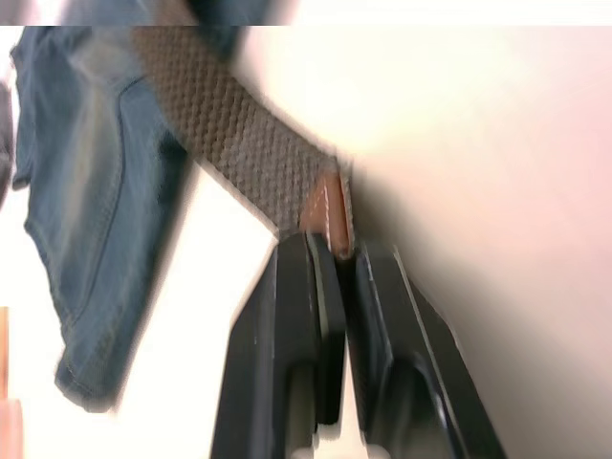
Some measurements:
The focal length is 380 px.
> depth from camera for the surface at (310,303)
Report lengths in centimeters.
6.3
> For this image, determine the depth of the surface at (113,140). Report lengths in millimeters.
216
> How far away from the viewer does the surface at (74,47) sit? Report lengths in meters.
0.269
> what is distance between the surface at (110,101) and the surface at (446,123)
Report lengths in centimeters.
20.6
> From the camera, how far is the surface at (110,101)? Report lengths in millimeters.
222
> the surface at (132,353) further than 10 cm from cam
Yep
